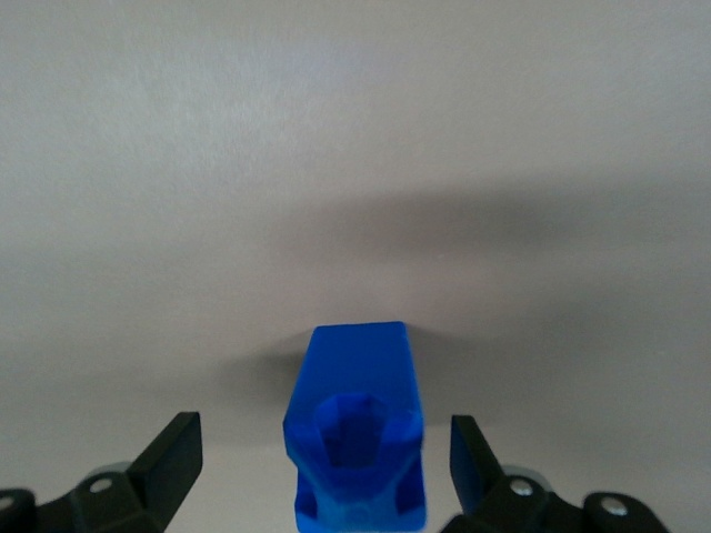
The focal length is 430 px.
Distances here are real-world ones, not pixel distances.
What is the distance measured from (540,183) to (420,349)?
98 millimetres

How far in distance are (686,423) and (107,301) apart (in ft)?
1.011

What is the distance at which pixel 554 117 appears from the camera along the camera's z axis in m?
0.190

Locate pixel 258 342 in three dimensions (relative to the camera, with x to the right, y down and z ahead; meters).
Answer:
(-0.052, 0.039, 0.220)

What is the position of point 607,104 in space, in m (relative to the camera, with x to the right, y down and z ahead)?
(0.109, -0.072, 0.188)

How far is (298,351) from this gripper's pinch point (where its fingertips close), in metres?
0.070

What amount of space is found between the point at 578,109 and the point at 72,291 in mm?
258

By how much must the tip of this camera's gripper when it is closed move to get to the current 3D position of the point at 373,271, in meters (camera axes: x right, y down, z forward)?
(0.016, -0.051, 0.054)

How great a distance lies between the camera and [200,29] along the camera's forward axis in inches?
7.30

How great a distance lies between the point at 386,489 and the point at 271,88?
167mm

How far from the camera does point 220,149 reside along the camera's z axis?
0.197 meters

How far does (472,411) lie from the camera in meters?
0.226

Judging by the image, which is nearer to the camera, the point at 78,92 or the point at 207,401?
the point at 78,92

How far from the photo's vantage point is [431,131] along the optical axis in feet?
0.633

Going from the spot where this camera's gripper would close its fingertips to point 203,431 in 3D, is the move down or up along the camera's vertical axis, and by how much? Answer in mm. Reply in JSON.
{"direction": "down", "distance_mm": 37}

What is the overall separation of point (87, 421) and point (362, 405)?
18.0 cm

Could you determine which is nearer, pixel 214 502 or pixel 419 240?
pixel 419 240

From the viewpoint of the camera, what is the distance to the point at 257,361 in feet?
0.728

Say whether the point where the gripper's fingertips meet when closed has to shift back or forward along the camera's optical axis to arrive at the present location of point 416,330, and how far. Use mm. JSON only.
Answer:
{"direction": "forward", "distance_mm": 61}

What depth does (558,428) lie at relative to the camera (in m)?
0.227

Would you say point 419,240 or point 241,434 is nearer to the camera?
point 419,240

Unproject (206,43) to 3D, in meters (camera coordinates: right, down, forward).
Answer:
(-0.068, -0.098, 0.187)

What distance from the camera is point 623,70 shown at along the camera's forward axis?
18.4cm

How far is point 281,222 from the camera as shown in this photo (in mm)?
205

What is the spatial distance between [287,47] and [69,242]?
142mm
